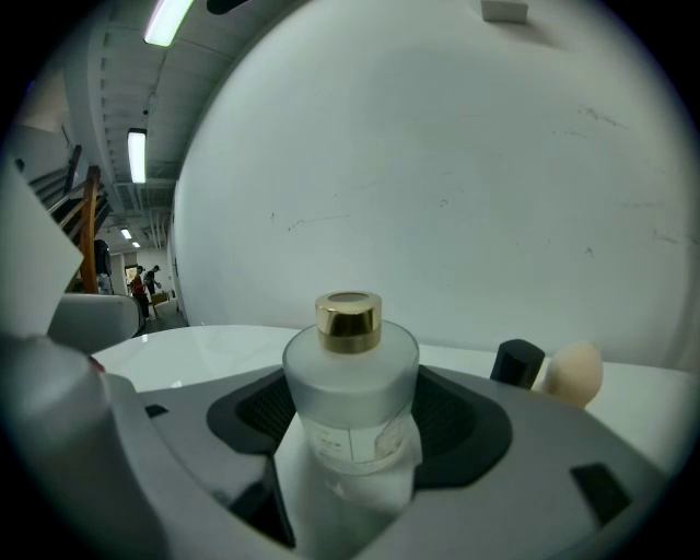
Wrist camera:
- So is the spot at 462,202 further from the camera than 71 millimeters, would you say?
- yes
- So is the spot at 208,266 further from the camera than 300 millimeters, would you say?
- yes
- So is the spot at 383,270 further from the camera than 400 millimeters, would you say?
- no
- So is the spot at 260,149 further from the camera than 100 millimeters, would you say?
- yes
